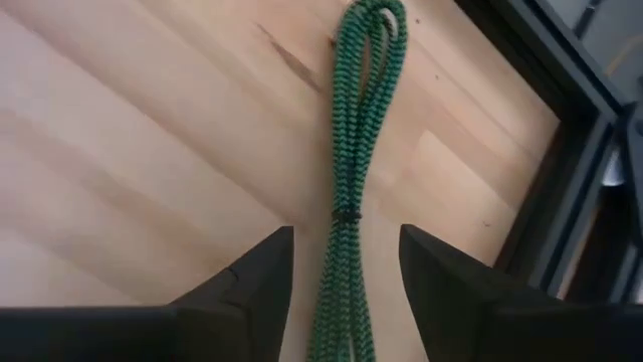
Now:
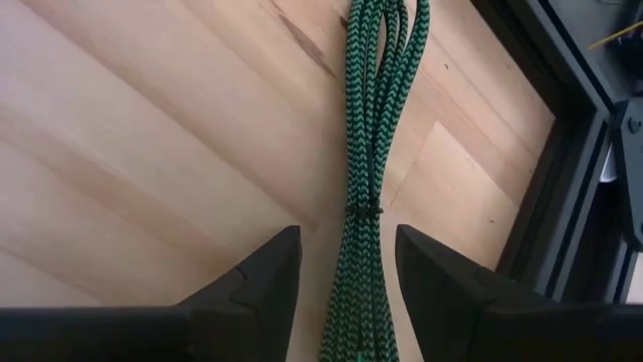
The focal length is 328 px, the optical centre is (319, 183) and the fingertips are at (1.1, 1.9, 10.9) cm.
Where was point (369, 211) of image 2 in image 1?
[348, 216]
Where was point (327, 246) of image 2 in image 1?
[316, 246]
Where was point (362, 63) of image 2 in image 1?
[345, 82]
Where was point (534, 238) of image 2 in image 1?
[531, 241]
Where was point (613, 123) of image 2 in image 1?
[620, 126]
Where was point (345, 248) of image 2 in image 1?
[329, 249]
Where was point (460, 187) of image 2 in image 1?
[453, 192]
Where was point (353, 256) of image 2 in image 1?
[335, 257]
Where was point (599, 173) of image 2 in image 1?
[601, 177]
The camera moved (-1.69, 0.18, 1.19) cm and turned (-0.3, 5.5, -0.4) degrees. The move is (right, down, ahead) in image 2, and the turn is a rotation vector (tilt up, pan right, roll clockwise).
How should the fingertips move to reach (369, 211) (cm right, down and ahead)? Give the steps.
Same point in image 1: (348, 216)
Lens distortion: small
Without the rotation = (348, 216) rotated by (0.3, -5.5, 0.4) degrees = (316, 214)
Parallax in x = 316 - 369 = -53 px
Pixels from centre = 316 - 319 = -3 px
Depth = (focal length × move right - pixels from centre × move ahead) / parallax = (328 × (-1.69) - (-3) × 1.19) / (-53) = (-554.32 - (-3.57)) / (-53) = -550.75 / (-53) = 10.4 cm
Right of the camera = (x - centre x) × depth / focal length = (369 - 319) × 10.4 / 328 = 1.6 cm
Down from the camera = (y - centre y) × depth / focal length = (211 - 183) × 10.4 / 328 = 0.9 cm
Offset = (right, down, depth) - fingertips = (1.6, 0.9, 10.4) - (1.1, 1.9, 10.9) = (0.5, -1.0, -0.5) cm
Between the fingers? maybe
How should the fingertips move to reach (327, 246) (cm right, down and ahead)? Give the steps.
Same point in image 1: (316, 246)
Lens distortion: small
Without the rotation = (316, 246) rotated by (0.3, -5.5, 0.4) degrees = (284, 244)
Parallax in x = 284 - 327 = -43 px
Pixels from centre = 284 - 319 = -35 px
Depth = (focal length × move right - pixels from centre × move ahead) / parallax = (328 × (-1.69) - (-35) × 1.19) / (-43) = (-554.32 - (-41.65)) / (-43) = -512.67 / (-43) = 11.9 cm
Right of the camera = (x - centre x) × depth / focal length = (327 - 319) × 11.9 / 328 = 0.3 cm
Down from the camera = (y - centre y) × depth / focal length = (246 - 183) × 11.9 / 328 = 2.3 cm
Offset = (right, down, depth) - fingertips = (0.3, 2.3, 11.9) - (1.1, 1.9, 10.9) = (-0.8, 0.4, 1.0) cm
Between the fingers? maybe
